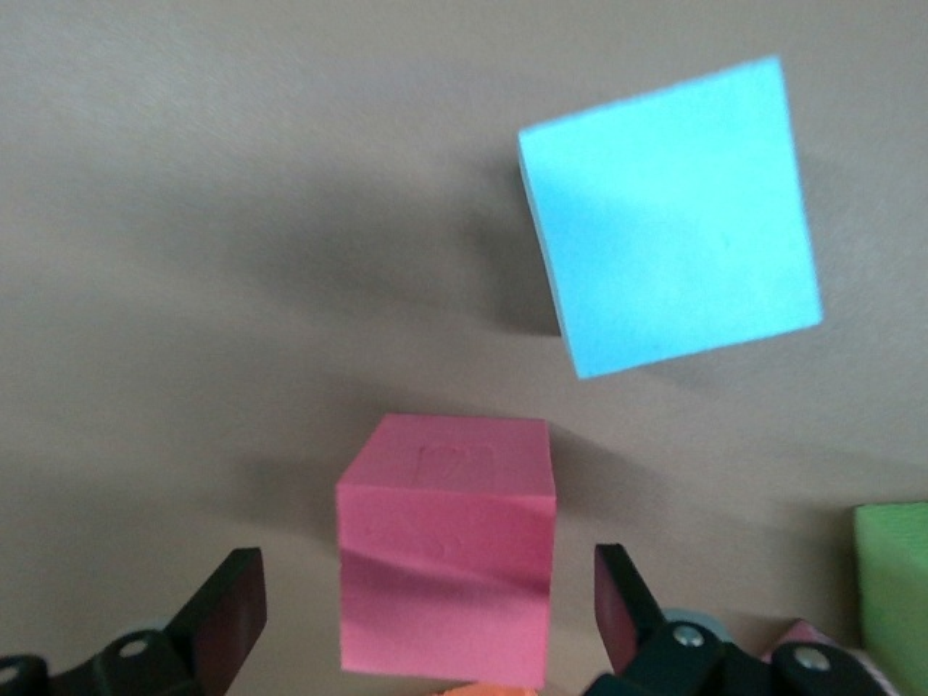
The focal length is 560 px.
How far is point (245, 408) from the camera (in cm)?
21.2
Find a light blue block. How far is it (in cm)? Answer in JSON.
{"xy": [664, 195], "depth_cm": 12.7}
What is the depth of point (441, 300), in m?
0.196
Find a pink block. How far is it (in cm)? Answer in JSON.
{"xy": [445, 499], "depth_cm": 13.9}
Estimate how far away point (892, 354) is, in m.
0.181
